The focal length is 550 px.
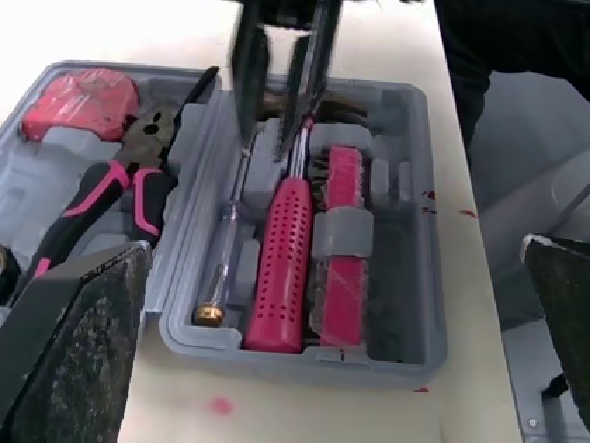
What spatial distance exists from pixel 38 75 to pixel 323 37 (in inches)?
9.42

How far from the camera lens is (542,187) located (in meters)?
0.436

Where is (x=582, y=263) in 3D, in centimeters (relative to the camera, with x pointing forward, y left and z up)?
(8.5, -4.5, -0.7)

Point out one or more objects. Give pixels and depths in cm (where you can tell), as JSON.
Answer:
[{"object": "pink perforated handle", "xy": [284, 260], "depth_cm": 24.9}, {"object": "pink tape measure", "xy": [79, 101], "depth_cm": 32.7}, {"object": "clear-handled screwdriver", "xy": [224, 273]}, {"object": "grey tool case", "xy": [406, 246], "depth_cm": 26.7}, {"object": "pink bar", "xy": [344, 301], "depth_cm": 23.9}]

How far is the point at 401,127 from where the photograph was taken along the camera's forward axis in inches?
12.84

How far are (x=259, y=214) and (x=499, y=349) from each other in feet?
0.418

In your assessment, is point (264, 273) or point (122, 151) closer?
point (264, 273)

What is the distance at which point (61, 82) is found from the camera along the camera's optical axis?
341 millimetres

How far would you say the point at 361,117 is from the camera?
329 millimetres

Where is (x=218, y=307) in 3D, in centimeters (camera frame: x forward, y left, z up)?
(23.8, 3.2, -3.7)

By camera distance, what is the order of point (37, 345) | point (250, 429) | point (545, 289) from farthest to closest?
point (250, 429) → point (545, 289) → point (37, 345)

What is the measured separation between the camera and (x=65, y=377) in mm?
65

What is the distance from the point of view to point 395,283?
0.833 ft

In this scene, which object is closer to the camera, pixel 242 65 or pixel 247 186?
pixel 242 65

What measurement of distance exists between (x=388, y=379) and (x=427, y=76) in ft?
0.764

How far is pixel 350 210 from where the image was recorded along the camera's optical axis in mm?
271

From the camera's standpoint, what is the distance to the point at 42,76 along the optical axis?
0.345m

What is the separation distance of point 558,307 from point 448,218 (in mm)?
201
